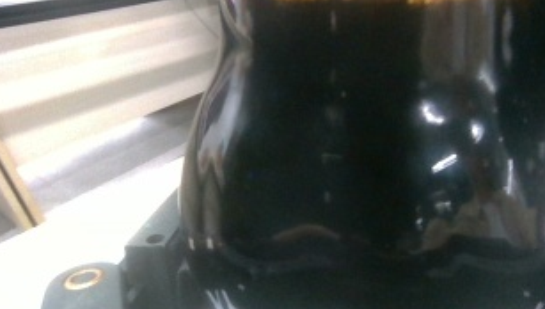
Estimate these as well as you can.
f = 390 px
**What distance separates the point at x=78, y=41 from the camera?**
around 133.6 cm

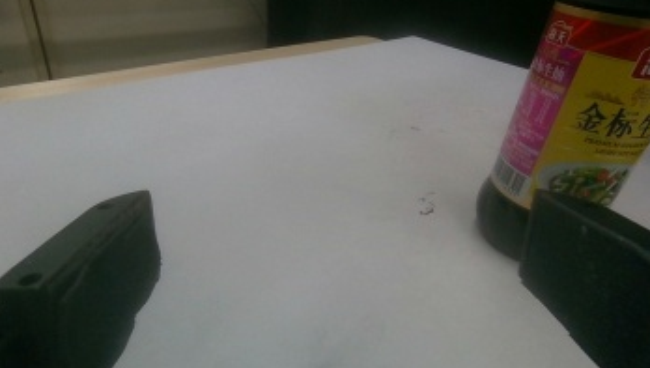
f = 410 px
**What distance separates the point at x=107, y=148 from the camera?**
around 28.4 cm

